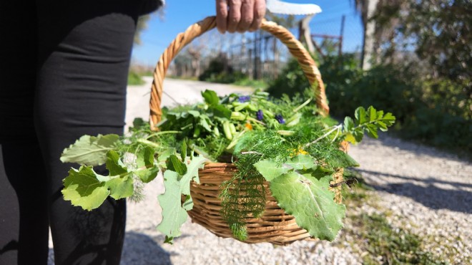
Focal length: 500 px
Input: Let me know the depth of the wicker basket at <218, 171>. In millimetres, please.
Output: 723 millimetres.
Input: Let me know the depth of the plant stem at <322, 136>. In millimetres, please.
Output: 773 millimetres.
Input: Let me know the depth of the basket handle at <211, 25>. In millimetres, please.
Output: 873 millimetres.
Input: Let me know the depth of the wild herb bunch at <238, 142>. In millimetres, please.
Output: 792 millimetres.
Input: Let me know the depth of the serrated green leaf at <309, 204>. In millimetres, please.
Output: 646 millimetres.
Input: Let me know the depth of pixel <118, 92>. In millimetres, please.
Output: 798 millimetres.
